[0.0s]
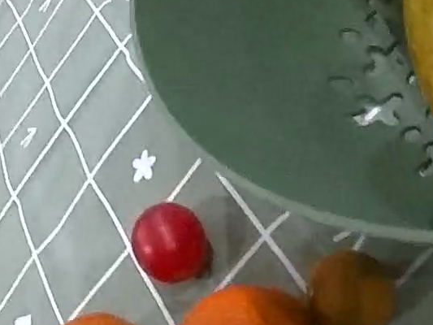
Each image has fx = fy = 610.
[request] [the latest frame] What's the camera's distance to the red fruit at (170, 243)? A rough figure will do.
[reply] roughly 20 centimeters
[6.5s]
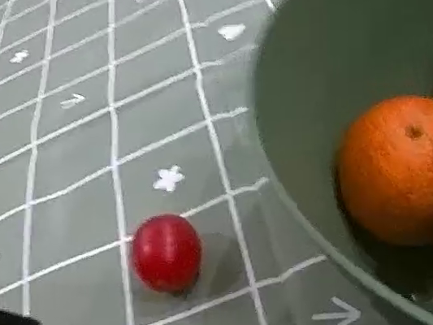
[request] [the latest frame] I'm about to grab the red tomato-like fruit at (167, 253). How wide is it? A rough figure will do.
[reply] roughly 3 centimeters
